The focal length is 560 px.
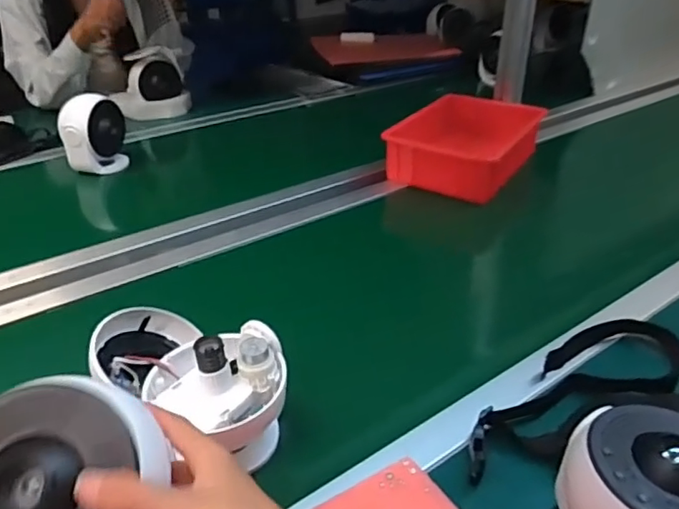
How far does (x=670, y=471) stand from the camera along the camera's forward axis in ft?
1.146

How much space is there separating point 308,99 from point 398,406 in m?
0.791

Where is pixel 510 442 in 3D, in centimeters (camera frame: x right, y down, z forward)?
(14.9, 16.3, 48.8)

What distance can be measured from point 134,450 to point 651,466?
1.027 ft

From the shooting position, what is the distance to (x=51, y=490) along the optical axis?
0.279 meters

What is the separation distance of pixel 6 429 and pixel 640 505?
360 mm

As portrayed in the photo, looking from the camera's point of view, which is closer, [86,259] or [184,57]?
[86,259]

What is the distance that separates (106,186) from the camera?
41.88 inches

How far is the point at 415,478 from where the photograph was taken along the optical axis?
46.2 centimetres

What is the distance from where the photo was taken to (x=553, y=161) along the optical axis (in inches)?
57.55

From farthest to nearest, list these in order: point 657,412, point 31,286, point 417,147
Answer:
point 417,147
point 31,286
point 657,412

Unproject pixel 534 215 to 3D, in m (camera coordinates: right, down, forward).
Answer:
(0.482, -0.097, 1.386)

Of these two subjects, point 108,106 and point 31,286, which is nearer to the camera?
point 31,286

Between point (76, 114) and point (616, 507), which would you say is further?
point (76, 114)

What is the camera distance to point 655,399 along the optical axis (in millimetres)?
511

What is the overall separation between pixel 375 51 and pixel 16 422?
176.2 centimetres

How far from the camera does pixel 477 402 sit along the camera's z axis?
0.584m

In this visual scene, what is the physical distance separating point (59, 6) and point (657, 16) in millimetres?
1460

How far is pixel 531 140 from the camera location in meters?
1.027

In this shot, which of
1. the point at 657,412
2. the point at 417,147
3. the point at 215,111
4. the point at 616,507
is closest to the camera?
the point at 616,507

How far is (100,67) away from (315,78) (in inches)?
22.92

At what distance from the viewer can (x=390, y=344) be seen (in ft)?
4.143

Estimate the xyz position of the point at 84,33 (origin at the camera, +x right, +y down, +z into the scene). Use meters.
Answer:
(-0.559, -0.484, 1.238)
